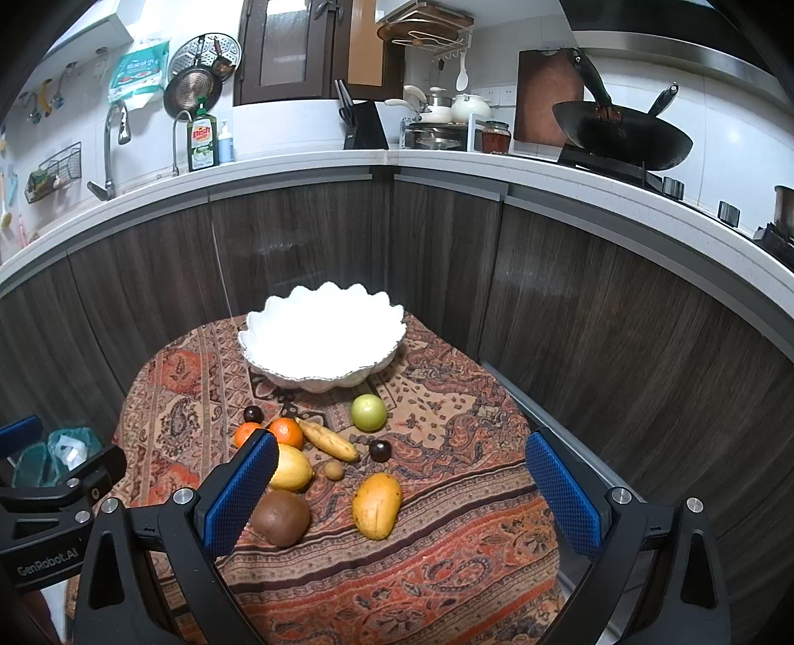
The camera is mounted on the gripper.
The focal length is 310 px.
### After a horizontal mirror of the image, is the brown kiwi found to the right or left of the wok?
right

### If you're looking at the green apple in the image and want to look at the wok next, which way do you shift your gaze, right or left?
right

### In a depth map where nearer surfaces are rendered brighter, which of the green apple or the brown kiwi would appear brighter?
the brown kiwi

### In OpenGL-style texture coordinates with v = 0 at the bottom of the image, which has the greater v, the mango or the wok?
the wok

